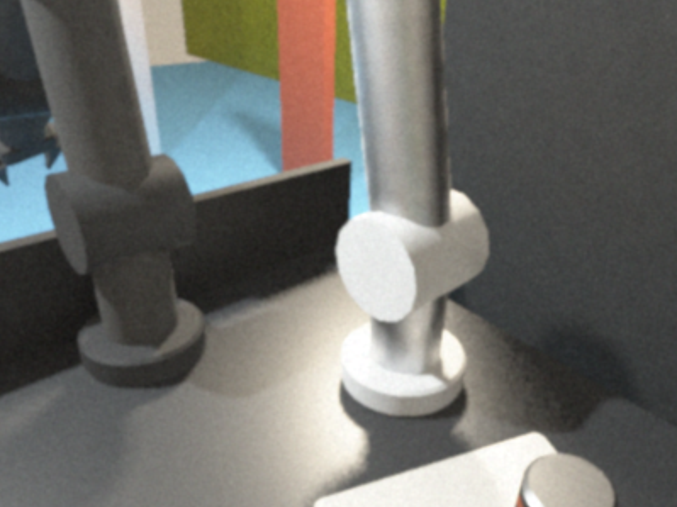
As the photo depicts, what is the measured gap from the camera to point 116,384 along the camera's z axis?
653mm

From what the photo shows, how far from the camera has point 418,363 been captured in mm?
614

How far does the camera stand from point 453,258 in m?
0.56

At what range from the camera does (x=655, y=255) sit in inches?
30.47

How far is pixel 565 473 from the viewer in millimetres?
394

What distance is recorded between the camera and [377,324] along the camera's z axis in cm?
61.1

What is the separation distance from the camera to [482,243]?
584mm
